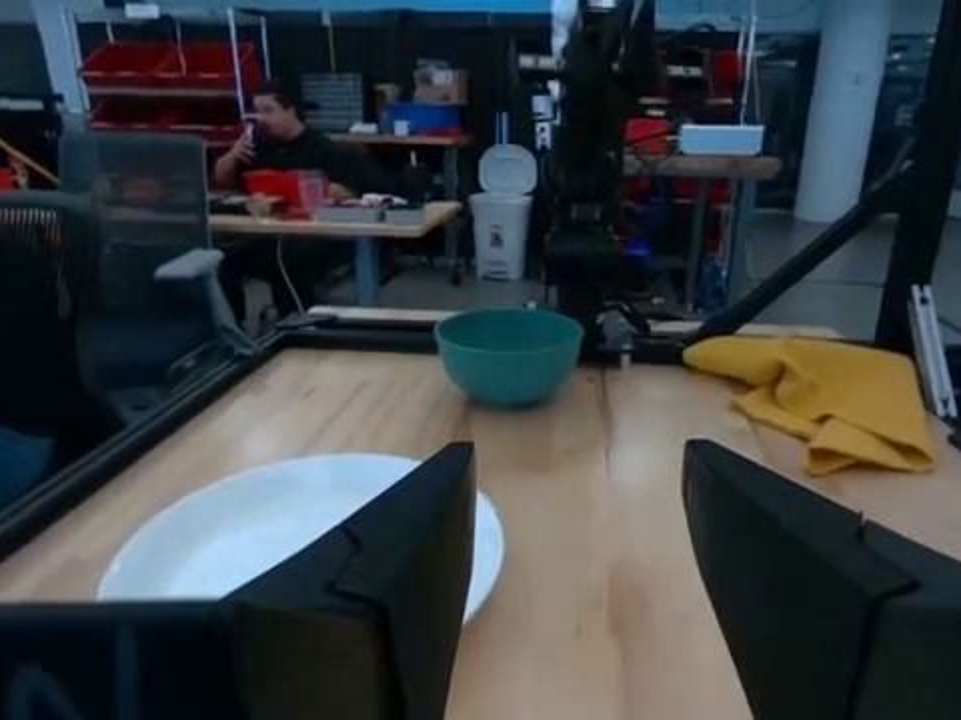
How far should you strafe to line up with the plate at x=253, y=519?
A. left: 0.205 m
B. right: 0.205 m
A.
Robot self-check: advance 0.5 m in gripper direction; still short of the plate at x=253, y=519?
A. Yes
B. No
B.
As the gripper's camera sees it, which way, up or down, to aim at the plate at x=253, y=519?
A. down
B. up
A.
